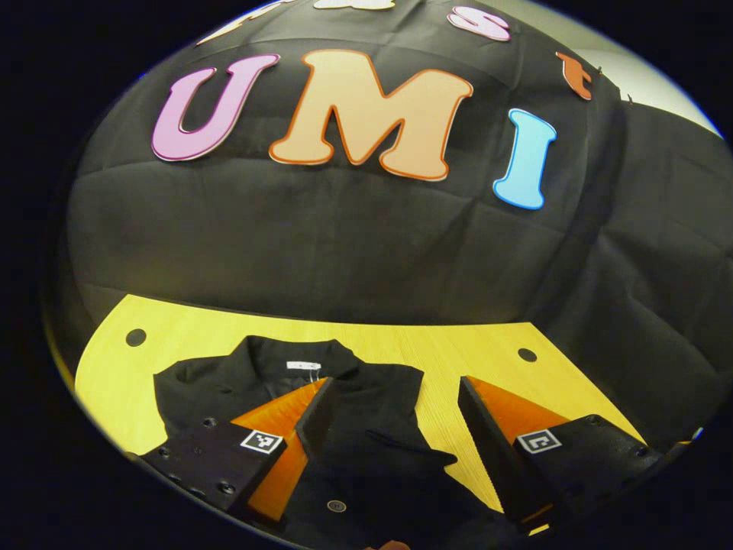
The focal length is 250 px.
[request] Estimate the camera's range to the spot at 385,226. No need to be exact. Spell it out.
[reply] forty-three centimetres
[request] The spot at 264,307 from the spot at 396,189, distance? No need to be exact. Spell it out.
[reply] thirty-seven centimetres
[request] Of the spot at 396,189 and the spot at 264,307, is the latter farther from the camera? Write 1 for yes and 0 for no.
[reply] 1
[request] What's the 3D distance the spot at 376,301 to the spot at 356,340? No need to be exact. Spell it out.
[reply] eleven centimetres
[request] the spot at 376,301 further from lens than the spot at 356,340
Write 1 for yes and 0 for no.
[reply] 1
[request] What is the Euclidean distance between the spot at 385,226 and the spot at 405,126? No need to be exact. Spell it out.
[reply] twenty-one centimetres
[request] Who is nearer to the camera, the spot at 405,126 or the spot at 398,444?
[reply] the spot at 398,444
